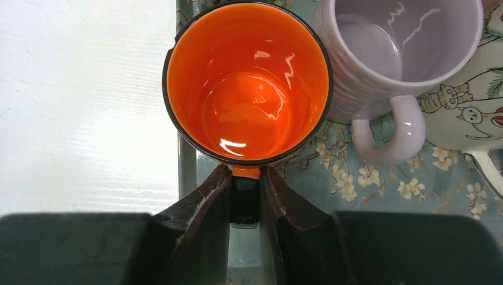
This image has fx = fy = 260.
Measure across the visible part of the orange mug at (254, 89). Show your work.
Actual size ≈ 8.2 cm
Endpoints: (187, 23), (307, 142)
Size in the image = √((307 - 187)² + (142 - 23)²) = 169 px
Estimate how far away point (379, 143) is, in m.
0.224
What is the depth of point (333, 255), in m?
0.041
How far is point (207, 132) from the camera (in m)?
0.154
